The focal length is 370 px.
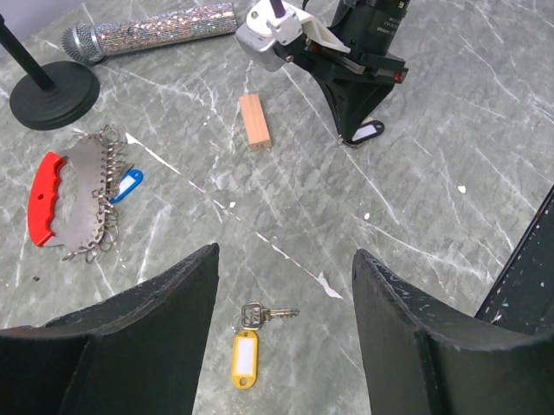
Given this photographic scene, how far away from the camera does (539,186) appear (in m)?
0.37

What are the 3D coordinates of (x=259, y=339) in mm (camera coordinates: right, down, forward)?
(-15, 119, 338)

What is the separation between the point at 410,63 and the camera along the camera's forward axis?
1.559ft

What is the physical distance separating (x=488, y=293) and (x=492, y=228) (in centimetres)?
6.7

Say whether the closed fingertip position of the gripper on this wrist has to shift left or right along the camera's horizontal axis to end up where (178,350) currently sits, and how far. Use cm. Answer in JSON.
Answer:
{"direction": "left", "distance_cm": 3.0}

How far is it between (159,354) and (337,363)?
10.41 inches

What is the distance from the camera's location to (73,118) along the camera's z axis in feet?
1.60

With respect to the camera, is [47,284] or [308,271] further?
[47,284]

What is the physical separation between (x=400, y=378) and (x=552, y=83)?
51.3 cm

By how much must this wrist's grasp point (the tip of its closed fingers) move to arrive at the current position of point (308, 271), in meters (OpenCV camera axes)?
(0.028, 0.044, 0.212)

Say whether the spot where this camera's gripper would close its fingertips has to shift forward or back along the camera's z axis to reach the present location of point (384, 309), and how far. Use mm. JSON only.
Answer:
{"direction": "back", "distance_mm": 59}

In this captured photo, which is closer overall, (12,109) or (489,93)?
(489,93)

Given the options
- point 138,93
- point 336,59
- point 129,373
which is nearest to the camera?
point 129,373

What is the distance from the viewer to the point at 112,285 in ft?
1.24

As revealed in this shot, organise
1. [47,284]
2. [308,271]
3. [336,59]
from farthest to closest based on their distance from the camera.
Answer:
[47,284] > [308,271] > [336,59]

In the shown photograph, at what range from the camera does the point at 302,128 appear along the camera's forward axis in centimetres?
44.5

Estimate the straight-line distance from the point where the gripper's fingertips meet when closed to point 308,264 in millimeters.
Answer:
221

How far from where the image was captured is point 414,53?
48.3cm

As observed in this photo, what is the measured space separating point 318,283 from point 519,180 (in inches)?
9.56

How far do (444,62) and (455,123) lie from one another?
101 millimetres

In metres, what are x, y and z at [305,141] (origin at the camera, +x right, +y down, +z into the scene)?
(0.034, -0.077, 0.435)

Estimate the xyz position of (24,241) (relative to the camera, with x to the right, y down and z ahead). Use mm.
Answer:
(-269, 37, 414)

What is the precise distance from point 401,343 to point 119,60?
0.57 meters

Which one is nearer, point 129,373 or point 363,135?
point 129,373

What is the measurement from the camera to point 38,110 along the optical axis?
0.48 meters

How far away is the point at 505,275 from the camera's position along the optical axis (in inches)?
13.27

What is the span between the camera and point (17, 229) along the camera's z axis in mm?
422
